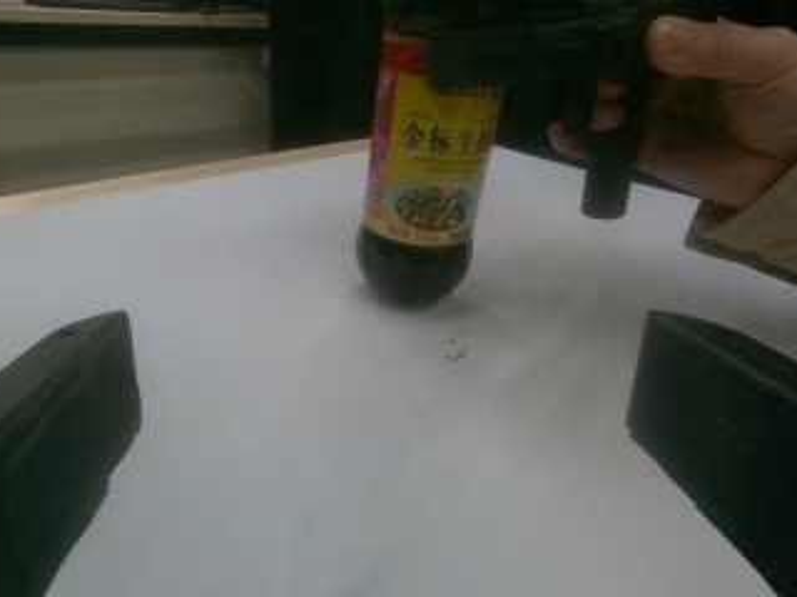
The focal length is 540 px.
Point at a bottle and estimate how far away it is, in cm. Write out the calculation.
Location: (432, 125)
Edge pixels: (369, 159), (485, 175)
Span in pixels = sqrt((485 - 369)**2 + (175 - 159)**2) = 117 px
True span ~ 5.9 cm
Depth = focal length * true span / span in pixels = 540 * 5.9 / 117 = 27.2 cm
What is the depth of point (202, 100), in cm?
169.9
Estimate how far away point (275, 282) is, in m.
0.329
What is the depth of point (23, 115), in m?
1.344
